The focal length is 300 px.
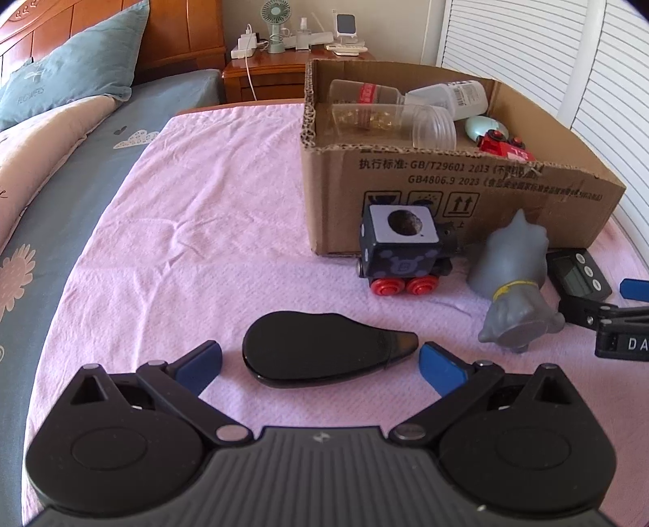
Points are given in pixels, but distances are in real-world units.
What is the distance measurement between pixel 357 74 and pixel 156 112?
530 millimetres

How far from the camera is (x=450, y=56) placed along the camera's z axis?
868mm

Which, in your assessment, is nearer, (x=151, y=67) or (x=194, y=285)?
(x=194, y=285)

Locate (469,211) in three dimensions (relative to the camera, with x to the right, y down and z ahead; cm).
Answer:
(8.7, -3.6, 15.8)

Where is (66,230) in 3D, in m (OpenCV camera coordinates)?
(-0.371, -0.061, 0.323)

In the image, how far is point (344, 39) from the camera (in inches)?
30.84

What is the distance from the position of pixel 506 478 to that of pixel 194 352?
11.9cm

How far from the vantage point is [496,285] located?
0.144 meters

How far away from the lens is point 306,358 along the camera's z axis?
5.33 inches

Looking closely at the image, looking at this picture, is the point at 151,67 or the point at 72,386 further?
the point at 151,67

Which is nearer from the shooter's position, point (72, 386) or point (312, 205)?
point (72, 386)

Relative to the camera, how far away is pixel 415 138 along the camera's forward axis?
193 mm

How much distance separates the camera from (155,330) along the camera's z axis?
6.11 inches

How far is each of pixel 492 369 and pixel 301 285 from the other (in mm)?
117

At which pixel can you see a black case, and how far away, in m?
(316, 351), 0.138 m

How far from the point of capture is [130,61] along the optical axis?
1.969 feet

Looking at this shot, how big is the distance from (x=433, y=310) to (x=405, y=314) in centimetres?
1.7

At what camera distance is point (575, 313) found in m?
0.152

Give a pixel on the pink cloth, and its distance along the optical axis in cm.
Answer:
[203,227], 20.6 cm
